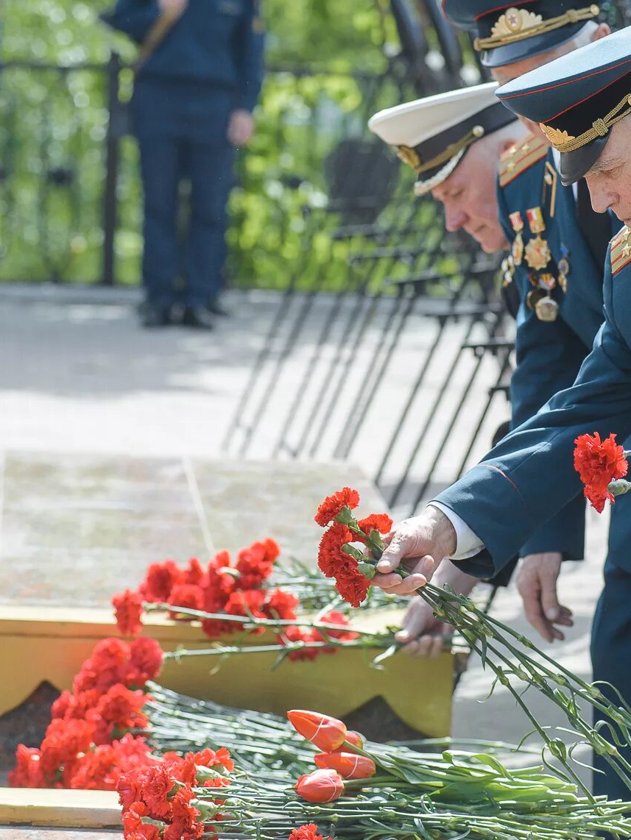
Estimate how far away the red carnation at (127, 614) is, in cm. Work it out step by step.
Opposite edges: (128, 588), (128, 635)
Physical span ~ 10.1 cm
Span in the image = 635 - 588 = 47 px
Focal length ~ 3780 px
Distance = focal length * physical span / span in the image = 3780 * 10.1 / 47 = 812.3 cm
